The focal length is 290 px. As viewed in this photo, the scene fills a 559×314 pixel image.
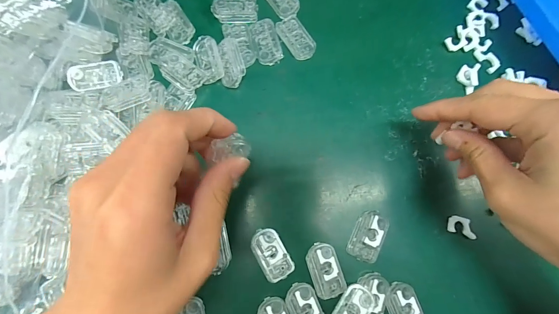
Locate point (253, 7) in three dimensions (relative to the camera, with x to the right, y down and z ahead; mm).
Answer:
(-22, -124, 238)

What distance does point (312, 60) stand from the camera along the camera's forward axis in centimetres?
23.6

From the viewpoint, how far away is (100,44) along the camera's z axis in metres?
0.218

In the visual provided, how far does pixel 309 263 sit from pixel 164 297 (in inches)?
4.43

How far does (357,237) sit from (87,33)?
250 mm

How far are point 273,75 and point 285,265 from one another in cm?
14.8

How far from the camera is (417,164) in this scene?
0.224 metres

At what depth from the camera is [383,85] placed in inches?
9.26

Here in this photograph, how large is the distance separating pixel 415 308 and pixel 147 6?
306 millimetres

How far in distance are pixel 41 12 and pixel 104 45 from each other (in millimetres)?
46

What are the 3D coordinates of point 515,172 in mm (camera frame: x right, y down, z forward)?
(120, 8, 146)

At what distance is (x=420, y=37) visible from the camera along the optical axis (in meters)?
0.243

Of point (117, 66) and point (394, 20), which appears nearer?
point (117, 66)

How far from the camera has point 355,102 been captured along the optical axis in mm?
231

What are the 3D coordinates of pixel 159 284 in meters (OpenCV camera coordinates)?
(-0.049, 0.052, 0.116)

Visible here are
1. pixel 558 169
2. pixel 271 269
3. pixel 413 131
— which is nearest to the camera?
pixel 558 169

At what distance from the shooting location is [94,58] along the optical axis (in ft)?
0.713

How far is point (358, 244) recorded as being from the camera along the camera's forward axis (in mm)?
207

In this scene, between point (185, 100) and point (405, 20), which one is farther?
point (405, 20)

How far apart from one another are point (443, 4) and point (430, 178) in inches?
6.08

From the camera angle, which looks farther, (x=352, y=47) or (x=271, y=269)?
(x=352, y=47)

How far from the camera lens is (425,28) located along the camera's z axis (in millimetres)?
245

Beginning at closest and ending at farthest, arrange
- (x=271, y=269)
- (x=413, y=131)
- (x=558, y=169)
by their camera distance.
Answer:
(x=558, y=169)
(x=271, y=269)
(x=413, y=131)
